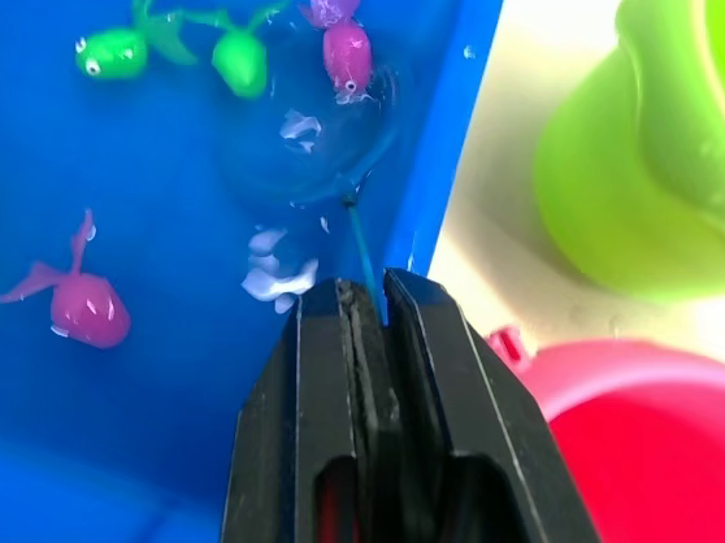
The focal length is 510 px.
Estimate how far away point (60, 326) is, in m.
0.148
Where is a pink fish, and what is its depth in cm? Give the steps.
Pixel: (90, 313)
Edges: (58, 271), (123, 338)
Apparent size = √((123 - 58)² + (338 - 271)²) = 93 px
Real size ≈ 2.9 cm
Depth = focal length × real size / apparent size = 510 × 2.9 / 93 = 15.9 cm
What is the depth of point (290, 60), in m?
0.179
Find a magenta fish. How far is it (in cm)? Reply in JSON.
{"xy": [347, 47], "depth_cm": 16.5}
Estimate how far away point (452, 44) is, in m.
0.122
